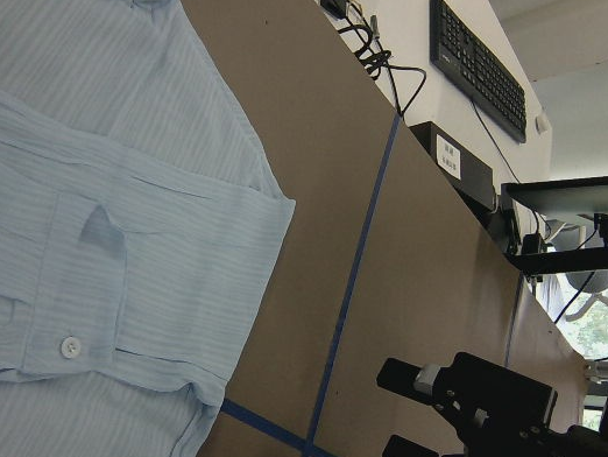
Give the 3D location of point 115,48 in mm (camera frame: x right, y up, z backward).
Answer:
(-131, 125, -371)

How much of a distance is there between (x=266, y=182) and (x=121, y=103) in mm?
147

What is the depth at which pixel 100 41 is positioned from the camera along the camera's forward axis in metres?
0.363

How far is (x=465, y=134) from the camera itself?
1.080m

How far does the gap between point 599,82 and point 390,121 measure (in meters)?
1.792

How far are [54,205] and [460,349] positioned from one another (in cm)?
56.7

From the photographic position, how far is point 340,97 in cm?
58.2

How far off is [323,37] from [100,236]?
1.112ft

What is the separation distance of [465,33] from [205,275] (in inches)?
35.80

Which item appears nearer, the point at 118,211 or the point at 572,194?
the point at 118,211

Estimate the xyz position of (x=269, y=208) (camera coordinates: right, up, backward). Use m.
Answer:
(-0.029, 0.017, -0.462)

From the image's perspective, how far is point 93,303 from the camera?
0.332 meters

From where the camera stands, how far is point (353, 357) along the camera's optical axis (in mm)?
543

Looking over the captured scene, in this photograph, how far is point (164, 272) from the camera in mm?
377

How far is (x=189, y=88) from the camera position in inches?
16.46

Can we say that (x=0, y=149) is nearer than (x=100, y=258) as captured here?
Yes

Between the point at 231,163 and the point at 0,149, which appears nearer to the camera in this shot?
the point at 0,149

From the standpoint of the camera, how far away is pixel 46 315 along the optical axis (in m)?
0.308

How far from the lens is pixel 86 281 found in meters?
0.331

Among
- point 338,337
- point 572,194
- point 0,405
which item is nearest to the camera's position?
point 0,405

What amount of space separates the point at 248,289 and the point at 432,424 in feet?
1.135

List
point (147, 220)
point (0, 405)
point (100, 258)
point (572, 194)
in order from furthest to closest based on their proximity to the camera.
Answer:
point (572, 194), point (147, 220), point (100, 258), point (0, 405)

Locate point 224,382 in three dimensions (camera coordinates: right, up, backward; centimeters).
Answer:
(-5.8, -11.1, -38.9)
